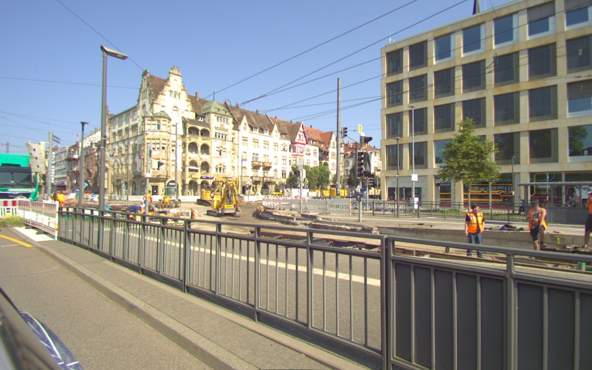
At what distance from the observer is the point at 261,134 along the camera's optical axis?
7666 centimetres

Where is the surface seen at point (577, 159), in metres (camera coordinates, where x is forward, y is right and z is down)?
(25.92, 24.10, -1.99)

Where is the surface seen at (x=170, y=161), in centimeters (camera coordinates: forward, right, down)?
(5885, -2322, -420)

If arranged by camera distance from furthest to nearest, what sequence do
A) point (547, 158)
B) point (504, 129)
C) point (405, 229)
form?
point (504, 129) > point (547, 158) > point (405, 229)

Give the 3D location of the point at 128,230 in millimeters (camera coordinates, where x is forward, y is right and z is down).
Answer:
(11869, -6276, 1739)

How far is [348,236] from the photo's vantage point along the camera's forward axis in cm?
1480

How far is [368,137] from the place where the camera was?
52.7ft

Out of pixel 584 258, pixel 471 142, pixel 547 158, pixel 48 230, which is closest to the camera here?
pixel 584 258

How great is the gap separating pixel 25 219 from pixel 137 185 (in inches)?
2053

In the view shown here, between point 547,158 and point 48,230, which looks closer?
point 48,230

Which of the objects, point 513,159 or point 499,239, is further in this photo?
point 513,159

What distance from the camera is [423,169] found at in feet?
112

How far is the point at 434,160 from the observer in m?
33.7

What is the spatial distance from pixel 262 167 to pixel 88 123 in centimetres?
6195

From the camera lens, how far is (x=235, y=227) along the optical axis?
18.3m

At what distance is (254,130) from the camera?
75.1m

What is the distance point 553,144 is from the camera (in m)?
27.0

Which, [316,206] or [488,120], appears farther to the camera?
[488,120]

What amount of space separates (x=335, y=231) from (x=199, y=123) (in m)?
52.7

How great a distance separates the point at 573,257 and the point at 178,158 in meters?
60.3

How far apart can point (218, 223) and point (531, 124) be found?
28.6m

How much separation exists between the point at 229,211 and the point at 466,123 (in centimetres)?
2122

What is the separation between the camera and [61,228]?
8639mm
